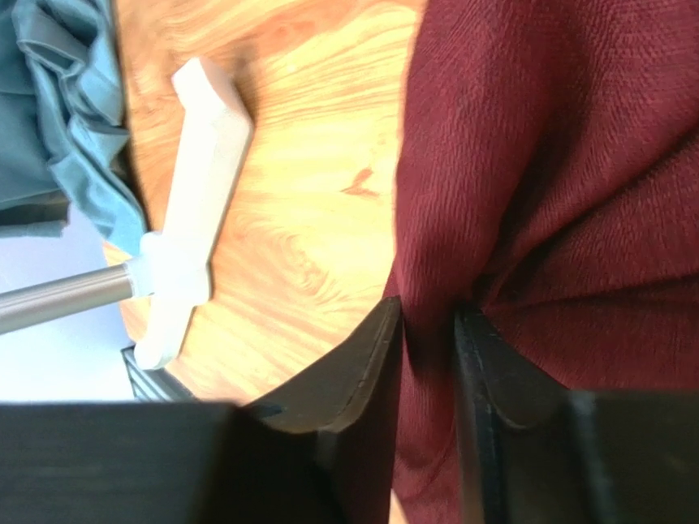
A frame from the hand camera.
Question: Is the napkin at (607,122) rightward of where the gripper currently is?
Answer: Yes

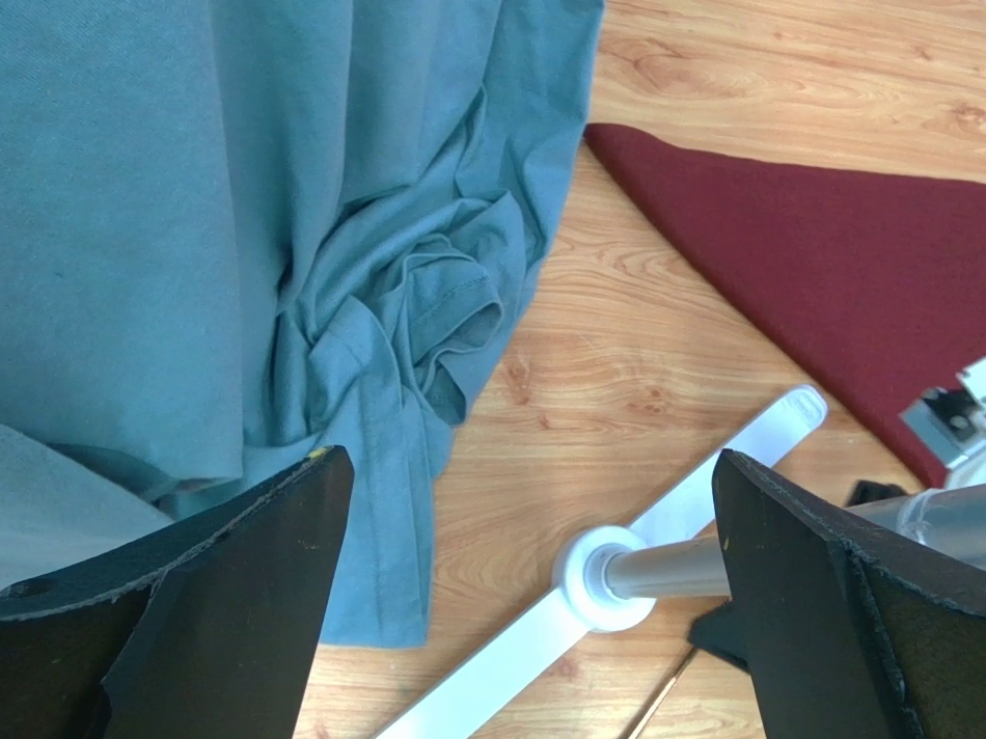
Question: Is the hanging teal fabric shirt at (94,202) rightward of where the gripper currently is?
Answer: No

